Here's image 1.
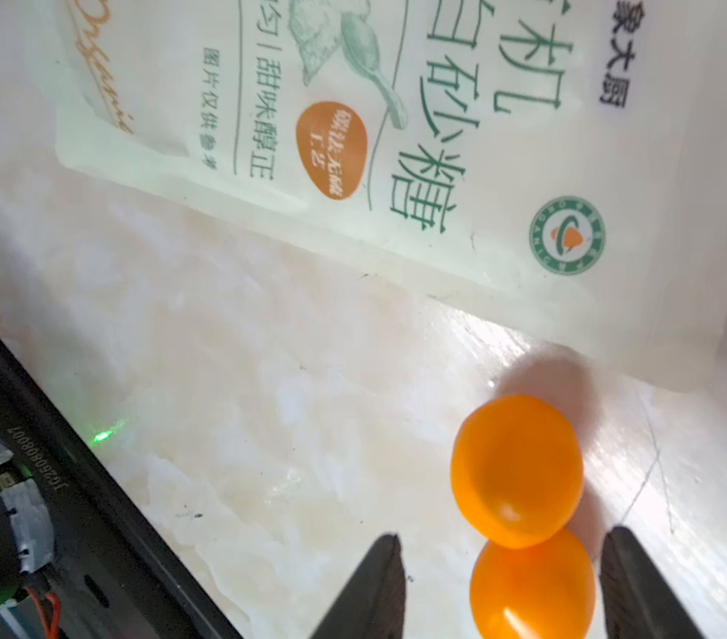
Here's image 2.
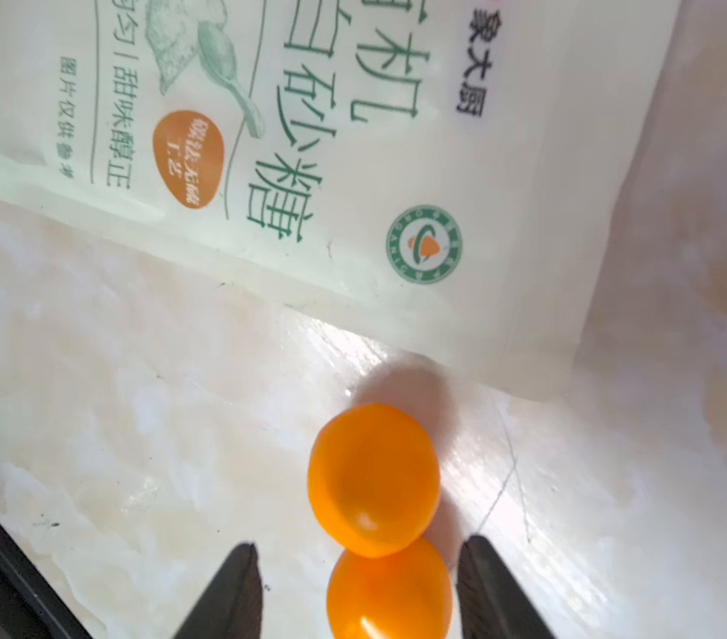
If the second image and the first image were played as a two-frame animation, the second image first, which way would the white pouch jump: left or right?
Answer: right
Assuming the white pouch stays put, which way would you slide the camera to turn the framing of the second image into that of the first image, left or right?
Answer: left
